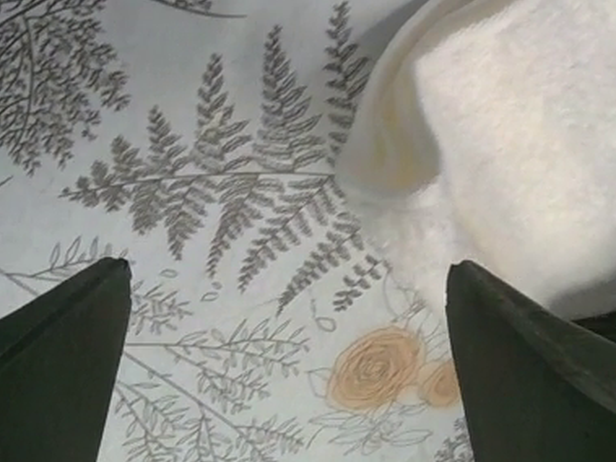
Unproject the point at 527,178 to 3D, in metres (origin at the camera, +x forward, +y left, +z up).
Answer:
(0.223, -0.070, 0.017)

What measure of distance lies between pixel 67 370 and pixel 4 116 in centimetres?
8.2

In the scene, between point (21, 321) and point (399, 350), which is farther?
point (399, 350)

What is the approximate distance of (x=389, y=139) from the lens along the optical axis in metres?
0.206

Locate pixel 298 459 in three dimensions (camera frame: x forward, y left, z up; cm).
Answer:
(27.5, 0.4, -8.7)

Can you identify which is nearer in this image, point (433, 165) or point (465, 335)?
point (465, 335)

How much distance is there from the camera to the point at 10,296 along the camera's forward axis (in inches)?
7.52

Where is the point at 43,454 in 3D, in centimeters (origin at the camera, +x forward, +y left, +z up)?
(10.1, 3.8, -3.2)

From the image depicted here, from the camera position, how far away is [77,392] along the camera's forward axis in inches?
4.56

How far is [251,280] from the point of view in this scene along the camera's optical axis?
0.221m

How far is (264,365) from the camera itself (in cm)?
24.2

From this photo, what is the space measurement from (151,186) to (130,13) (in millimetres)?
48

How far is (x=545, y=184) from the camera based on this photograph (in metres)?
0.228

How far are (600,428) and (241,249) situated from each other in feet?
0.483

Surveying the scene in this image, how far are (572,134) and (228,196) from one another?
0.368ft

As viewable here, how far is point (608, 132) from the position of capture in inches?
9.20

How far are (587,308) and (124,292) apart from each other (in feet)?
0.626

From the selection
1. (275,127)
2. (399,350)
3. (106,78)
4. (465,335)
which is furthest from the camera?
(399,350)

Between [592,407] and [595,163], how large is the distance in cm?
17.7

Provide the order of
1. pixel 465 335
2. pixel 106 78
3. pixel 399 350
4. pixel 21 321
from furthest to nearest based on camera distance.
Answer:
pixel 399 350 > pixel 106 78 > pixel 465 335 > pixel 21 321

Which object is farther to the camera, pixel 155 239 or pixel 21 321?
pixel 155 239

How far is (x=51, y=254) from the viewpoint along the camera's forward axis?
18.9cm

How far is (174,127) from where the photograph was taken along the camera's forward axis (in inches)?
7.25
